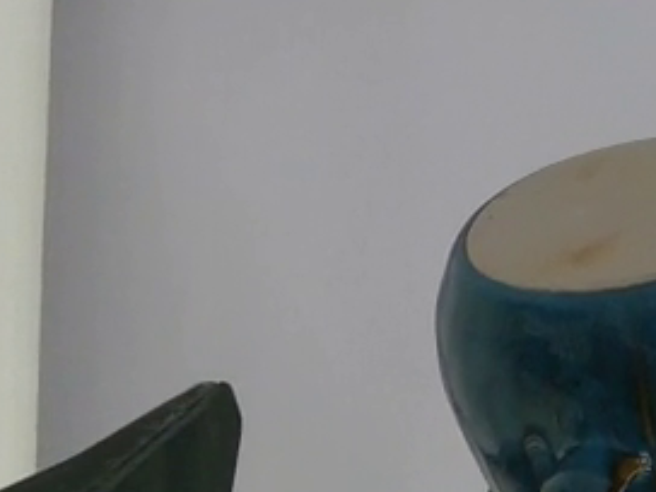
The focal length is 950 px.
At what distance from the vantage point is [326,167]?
2.604 feet

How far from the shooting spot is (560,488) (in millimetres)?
149

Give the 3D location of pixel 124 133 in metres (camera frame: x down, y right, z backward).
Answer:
(-0.092, -0.165, -0.808)

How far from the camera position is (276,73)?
0.811 metres

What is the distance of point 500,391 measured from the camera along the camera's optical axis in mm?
164

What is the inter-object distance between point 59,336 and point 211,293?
12.3 centimetres

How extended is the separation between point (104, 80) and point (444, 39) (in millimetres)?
286

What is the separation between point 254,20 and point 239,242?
0.191m

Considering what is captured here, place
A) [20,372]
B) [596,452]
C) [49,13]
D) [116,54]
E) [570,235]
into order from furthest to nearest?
1. [116,54]
2. [49,13]
3. [20,372]
4. [570,235]
5. [596,452]

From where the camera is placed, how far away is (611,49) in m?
0.797

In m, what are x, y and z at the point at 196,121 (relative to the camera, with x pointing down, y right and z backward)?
(-0.102, -0.107, -0.807)

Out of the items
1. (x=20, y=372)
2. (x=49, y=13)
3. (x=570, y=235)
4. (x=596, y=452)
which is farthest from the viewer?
(x=49, y=13)

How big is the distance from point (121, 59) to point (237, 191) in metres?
0.150

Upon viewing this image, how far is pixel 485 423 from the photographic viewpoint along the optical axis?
16.9cm

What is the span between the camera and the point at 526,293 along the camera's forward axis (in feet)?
0.530

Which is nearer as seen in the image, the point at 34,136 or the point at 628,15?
the point at 34,136

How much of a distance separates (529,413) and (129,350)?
0.647 metres

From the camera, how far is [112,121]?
81.0 centimetres

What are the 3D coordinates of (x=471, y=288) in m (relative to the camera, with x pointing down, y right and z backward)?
(0.008, 0.027, -0.174)

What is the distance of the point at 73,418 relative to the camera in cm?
76.6

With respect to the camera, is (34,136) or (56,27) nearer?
(34,136)

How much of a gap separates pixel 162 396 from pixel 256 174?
19.4cm

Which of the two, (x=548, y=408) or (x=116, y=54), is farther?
(x=116, y=54)
